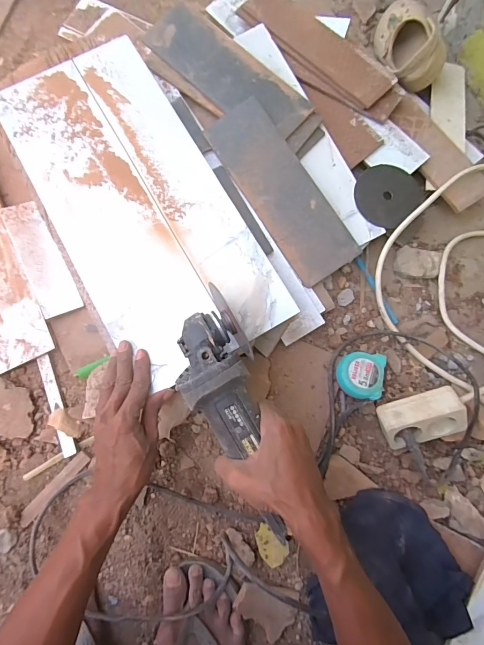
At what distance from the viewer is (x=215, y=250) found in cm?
46.9

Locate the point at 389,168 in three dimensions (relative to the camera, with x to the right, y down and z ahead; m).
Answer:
(0.234, -0.245, 0.557)

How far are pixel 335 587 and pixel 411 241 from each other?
0.52 m

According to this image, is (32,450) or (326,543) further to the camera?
(32,450)

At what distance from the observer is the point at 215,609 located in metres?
0.44

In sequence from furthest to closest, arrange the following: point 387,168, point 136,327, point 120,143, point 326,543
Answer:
1. point 387,168
2. point 120,143
3. point 136,327
4. point 326,543

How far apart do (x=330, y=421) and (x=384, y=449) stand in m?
0.09

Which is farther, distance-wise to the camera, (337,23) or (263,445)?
(337,23)

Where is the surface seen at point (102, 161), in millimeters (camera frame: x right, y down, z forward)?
(-195, -225, 490)

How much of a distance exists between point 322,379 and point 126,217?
366 millimetres

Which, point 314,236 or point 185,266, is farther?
point 314,236

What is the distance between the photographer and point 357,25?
0.67 meters

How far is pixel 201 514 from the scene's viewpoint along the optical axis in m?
0.49

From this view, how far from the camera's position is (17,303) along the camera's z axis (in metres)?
0.54

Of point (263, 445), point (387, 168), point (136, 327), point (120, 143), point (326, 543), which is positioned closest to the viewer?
point (326, 543)

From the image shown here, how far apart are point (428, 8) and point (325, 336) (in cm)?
65.4

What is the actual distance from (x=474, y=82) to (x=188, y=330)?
68.2 centimetres

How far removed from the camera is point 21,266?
1.773 ft

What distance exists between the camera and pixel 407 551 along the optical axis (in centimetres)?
43.3

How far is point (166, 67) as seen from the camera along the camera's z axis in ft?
1.88

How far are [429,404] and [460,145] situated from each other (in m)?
0.44

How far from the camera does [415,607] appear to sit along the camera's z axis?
407 mm

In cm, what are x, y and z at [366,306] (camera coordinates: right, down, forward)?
(20.1, -2.5, 56.5)
